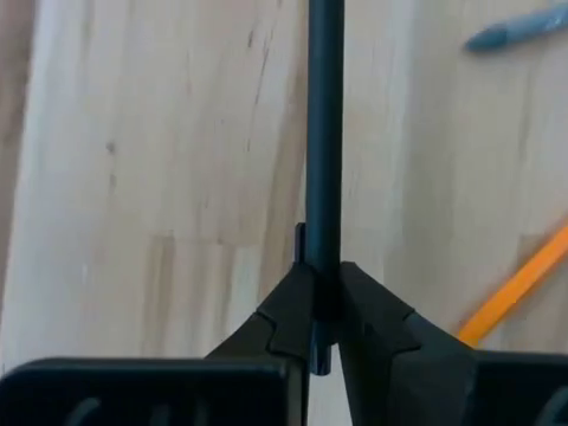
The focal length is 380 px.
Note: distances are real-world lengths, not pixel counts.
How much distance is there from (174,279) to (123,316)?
2.3cm

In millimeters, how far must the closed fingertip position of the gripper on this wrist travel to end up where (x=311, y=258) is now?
13

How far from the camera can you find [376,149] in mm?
137

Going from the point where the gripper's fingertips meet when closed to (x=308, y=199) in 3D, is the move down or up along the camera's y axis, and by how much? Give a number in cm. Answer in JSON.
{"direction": "up", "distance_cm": 2.4}

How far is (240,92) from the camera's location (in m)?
0.135

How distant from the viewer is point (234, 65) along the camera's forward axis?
13.5cm

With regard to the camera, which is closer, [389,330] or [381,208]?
[389,330]

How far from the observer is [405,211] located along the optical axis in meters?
0.138

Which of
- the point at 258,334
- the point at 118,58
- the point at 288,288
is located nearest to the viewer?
the point at 258,334

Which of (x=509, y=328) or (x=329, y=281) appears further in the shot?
(x=509, y=328)

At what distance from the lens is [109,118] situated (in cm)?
13.4

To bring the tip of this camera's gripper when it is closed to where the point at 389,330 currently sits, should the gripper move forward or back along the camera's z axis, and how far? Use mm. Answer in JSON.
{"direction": "back", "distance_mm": 42}

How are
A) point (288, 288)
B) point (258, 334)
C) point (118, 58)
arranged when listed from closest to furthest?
point (258, 334), point (288, 288), point (118, 58)

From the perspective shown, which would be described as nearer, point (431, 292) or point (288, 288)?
point (288, 288)

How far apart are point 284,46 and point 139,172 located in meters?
0.068

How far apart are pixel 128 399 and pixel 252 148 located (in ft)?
0.357

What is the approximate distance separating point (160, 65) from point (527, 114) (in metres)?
0.133

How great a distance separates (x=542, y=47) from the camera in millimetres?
137

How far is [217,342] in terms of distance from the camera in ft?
0.454

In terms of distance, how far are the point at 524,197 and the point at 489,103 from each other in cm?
3.7

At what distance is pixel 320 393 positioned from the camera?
14.0cm

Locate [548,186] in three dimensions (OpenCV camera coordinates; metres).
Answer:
(0.098, -0.010, 0.139)

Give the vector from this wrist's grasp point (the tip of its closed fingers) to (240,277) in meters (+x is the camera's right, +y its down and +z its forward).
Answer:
(-0.028, 0.003, 0.028)

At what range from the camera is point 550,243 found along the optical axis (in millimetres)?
139

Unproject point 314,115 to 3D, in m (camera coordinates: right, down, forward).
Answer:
(0.008, -0.026, 0.103)

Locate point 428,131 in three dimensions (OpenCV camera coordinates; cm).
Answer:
(5.2, -2.9, 13.7)

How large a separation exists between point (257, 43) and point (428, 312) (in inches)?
4.54
